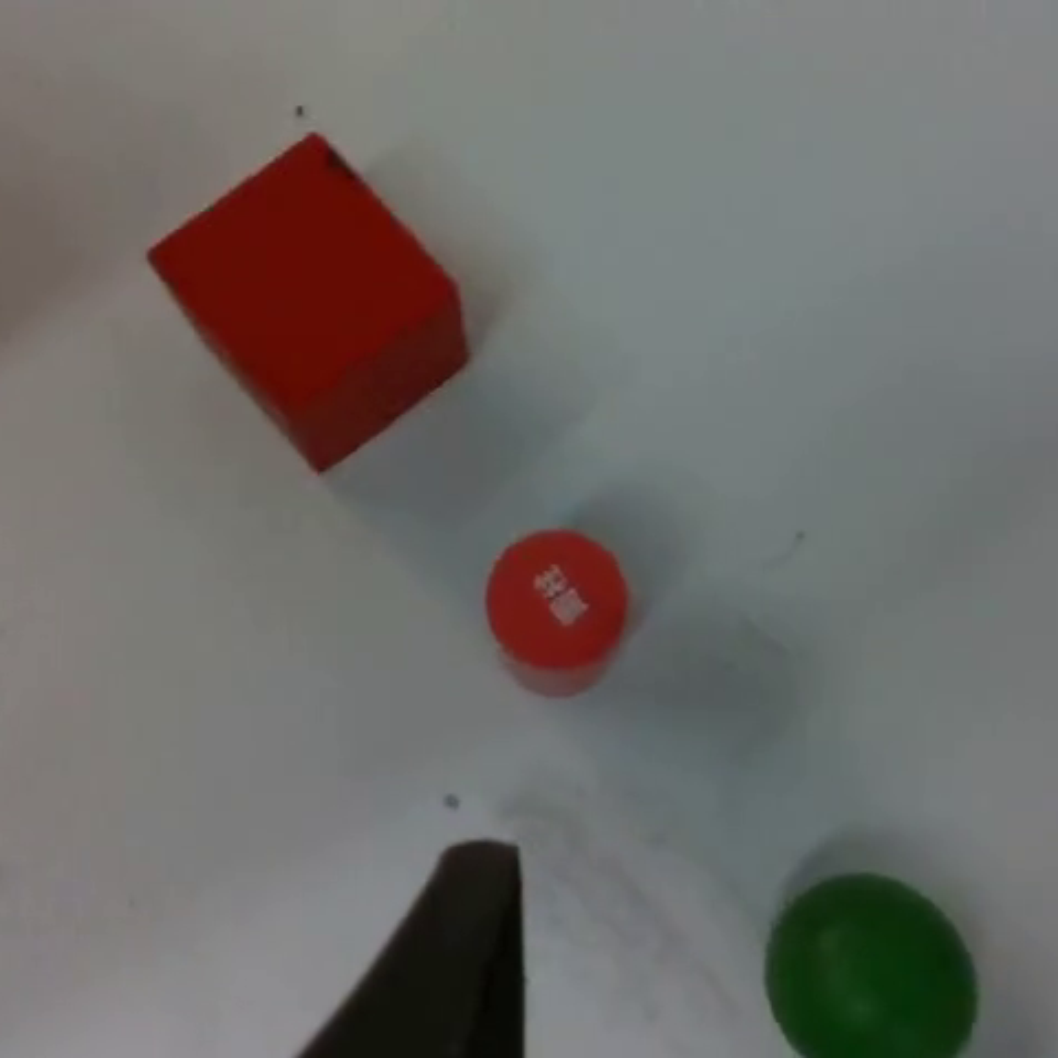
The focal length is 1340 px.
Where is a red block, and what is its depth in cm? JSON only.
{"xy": [303, 281], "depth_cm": 28.9}
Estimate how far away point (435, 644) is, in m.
0.32
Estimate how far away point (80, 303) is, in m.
0.34
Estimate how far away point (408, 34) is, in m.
0.36
